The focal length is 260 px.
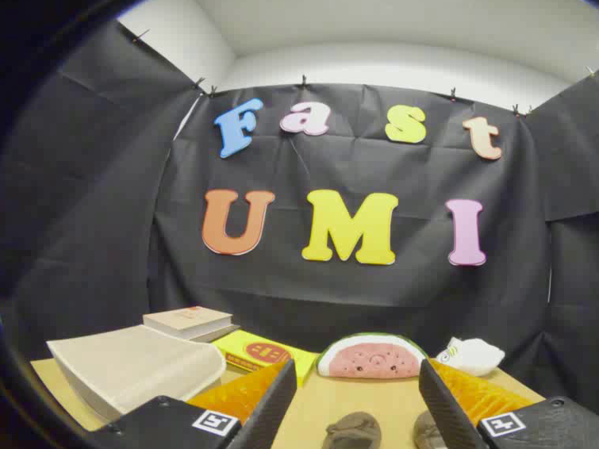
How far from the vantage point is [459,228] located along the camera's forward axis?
2.784 ft

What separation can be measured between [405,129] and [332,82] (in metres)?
0.533

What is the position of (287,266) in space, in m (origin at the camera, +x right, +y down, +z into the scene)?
(-0.049, 0.180, 0.972)

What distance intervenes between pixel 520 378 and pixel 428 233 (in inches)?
35.31

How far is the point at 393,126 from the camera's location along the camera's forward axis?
100.4 centimetres

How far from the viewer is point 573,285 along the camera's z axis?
506mm

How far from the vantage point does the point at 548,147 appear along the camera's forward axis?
68.8cm

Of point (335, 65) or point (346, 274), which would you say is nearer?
point (346, 274)

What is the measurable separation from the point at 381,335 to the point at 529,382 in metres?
0.881

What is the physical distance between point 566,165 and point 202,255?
1.632 metres

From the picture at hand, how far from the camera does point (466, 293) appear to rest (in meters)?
0.793

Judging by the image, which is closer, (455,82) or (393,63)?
(455,82)

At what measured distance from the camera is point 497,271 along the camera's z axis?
77.2cm

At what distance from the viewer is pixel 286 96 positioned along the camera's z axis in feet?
3.874

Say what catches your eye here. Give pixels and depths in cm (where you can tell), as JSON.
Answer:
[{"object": "watermelon-slice toy", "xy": [371, 357], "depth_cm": 54.4}, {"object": "storage box", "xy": [131, 367]}, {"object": "flat yellow box", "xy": [263, 352], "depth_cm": 60.9}, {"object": "small white plush toy", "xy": [471, 354], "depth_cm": 45.9}]

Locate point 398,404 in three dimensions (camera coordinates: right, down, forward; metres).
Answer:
(0.179, 0.436, 0.380)

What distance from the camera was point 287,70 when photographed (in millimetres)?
1285

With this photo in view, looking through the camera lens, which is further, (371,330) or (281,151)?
(281,151)
